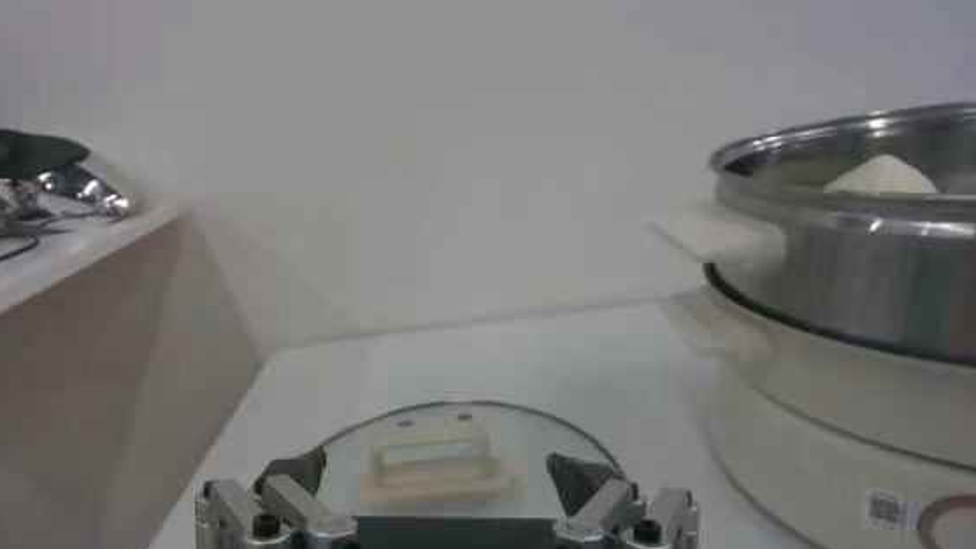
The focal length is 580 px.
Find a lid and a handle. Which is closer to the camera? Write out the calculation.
Lid: pixel (444, 458), depth ≈ 41.6 cm
Handle: pixel (722, 237), depth ≈ 31.6 cm
Depths: 31.6 < 41.6
Closer to the camera: handle
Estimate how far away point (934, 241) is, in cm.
24.7
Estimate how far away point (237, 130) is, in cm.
66.3
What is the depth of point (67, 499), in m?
0.901
